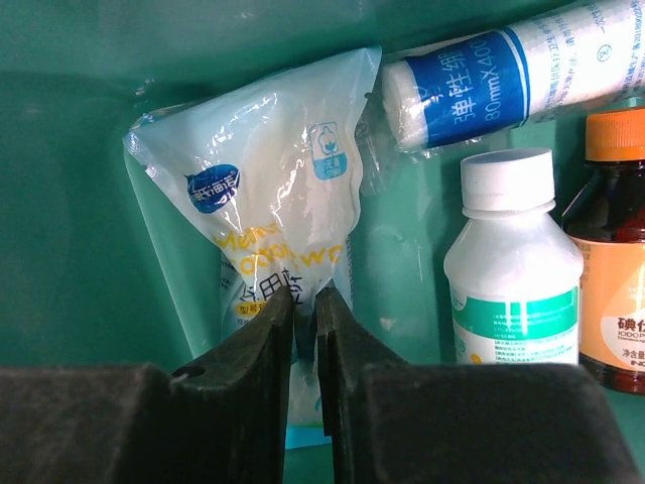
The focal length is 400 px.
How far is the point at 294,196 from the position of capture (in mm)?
128

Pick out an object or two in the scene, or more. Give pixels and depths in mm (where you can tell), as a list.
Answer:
- clear pouch (272, 192)
- white bottle (514, 272): 126 mm
- brown bottle (615, 272): 131 mm
- roll (504, 76): 119 mm

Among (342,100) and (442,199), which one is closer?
(342,100)

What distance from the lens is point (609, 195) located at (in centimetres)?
13.2

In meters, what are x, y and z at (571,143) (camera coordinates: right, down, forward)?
(0.097, -0.039, 0.154)

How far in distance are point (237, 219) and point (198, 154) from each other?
24mm

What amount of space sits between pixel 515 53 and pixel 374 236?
0.261ft

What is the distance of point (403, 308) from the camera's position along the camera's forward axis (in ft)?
0.56

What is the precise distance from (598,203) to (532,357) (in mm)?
57

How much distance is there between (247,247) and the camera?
0.436ft

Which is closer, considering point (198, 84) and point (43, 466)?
point (43, 466)

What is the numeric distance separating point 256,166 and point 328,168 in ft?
0.07

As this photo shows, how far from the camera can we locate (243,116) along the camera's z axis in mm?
124

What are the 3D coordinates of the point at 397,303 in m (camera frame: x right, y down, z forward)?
(0.031, 0.025, 0.171)

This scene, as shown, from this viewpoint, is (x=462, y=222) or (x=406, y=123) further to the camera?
(x=462, y=222)

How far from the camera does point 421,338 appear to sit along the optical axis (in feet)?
0.57

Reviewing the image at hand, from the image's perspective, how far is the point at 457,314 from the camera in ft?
0.48

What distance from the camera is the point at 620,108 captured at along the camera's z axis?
0.14 m
